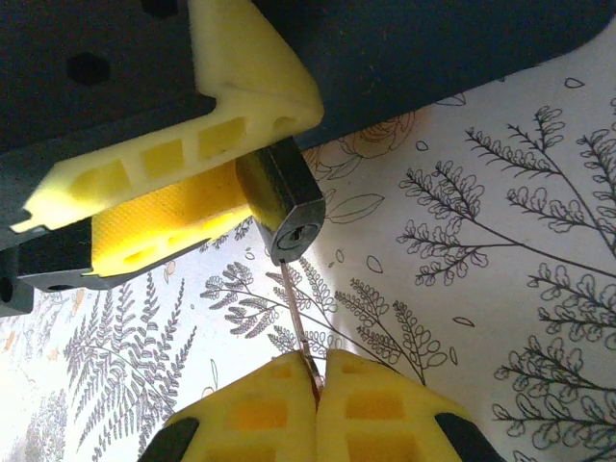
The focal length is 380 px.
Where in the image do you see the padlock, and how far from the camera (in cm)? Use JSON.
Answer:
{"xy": [285, 207], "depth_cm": 8.0}

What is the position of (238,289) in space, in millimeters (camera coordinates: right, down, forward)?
(-28, 23, 145)

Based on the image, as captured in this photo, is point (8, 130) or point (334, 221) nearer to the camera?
point (8, 130)

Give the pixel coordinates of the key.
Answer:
(297, 322)

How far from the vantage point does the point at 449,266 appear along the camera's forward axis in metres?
0.092

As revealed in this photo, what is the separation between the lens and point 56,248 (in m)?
0.085

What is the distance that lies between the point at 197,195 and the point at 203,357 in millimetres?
78

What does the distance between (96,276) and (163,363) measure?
0.085m

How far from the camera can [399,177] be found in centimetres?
11.1

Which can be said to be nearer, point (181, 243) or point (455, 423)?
point (455, 423)

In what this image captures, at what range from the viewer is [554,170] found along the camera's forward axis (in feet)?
0.271

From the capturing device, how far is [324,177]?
5.22 inches

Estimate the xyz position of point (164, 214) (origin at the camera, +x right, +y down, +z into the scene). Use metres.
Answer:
(-0.037, -0.004, 0.093)

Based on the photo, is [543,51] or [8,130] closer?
[8,130]

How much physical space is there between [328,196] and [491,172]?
53mm

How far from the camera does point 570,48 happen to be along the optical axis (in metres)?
0.088

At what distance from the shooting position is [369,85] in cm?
11.5

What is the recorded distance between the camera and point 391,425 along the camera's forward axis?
0.060 m

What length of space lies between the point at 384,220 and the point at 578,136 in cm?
5.0
